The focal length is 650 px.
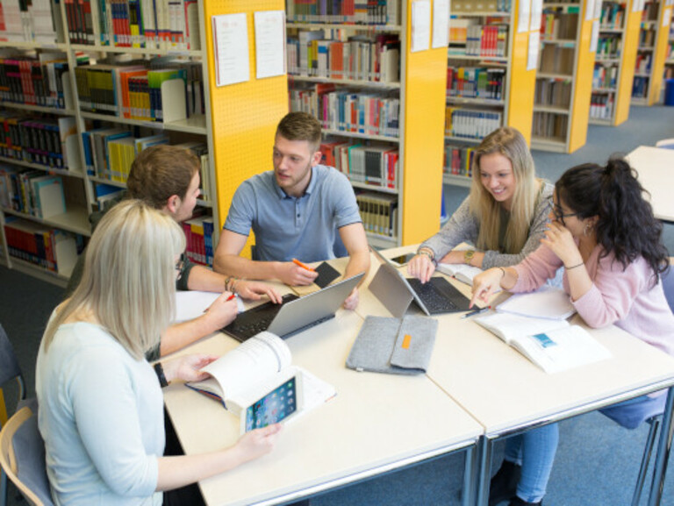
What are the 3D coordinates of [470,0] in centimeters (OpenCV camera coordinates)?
(122, -231, 594)

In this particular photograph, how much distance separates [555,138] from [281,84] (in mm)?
4807

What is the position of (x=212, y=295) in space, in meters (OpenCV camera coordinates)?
(-0.43, 0.15, 2.24)

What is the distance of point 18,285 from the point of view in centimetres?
425

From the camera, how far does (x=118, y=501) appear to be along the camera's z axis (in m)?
1.34

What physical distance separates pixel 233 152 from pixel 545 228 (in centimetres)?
164

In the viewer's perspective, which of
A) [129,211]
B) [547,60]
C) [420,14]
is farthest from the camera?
[547,60]

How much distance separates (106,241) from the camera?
127cm

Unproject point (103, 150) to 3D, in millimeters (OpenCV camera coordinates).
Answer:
(-1376, -607, 3842)

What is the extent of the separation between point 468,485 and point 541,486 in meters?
0.62

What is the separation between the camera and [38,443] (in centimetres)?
143

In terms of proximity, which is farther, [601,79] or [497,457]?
[601,79]

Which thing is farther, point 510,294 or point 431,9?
point 431,9

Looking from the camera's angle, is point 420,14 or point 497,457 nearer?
point 497,457

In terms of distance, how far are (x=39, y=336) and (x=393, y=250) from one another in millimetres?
2094

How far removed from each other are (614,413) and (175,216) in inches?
60.6

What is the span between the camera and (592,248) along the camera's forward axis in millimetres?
2057

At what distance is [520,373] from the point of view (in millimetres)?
1757

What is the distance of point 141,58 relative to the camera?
159 inches

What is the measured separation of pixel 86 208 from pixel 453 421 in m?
3.54

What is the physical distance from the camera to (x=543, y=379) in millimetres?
1728

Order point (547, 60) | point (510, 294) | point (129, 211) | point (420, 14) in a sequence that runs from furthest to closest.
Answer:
point (547, 60), point (420, 14), point (510, 294), point (129, 211)

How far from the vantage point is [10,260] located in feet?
15.1
